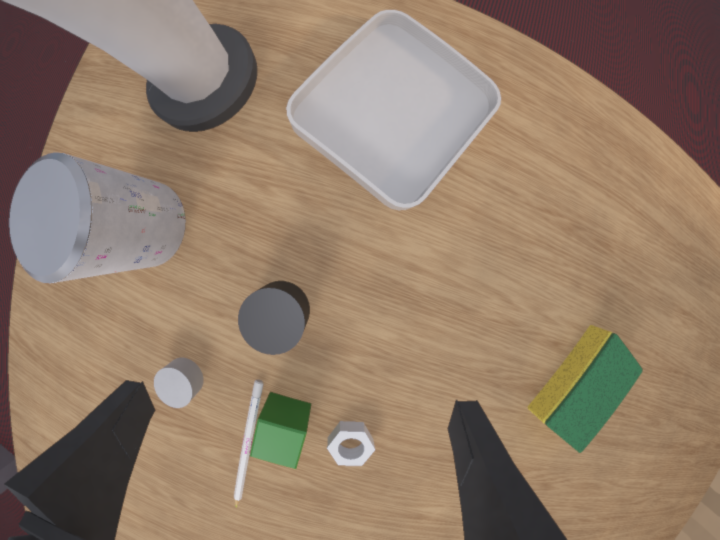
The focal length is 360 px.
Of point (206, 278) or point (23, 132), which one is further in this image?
point (23, 132)

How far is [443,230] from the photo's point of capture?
260 millimetres

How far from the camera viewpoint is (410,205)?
236mm

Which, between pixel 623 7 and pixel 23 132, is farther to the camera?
pixel 623 7

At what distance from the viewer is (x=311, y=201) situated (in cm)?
25.3

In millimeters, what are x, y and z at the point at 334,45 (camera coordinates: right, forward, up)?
(-20, 244, 176)

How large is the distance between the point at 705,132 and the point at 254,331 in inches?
87.12

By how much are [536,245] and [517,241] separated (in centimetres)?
1.8

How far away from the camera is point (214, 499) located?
0.268 m

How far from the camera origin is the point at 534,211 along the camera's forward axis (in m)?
0.263

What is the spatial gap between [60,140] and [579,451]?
21.39 inches

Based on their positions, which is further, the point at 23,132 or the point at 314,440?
the point at 23,132

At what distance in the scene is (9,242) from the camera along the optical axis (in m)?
1.007

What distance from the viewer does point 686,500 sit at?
12.53 inches

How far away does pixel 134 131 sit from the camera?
0.785 feet

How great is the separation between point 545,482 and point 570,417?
109 mm

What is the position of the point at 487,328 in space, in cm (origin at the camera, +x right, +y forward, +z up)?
(10.0, 26.8, -4.6)
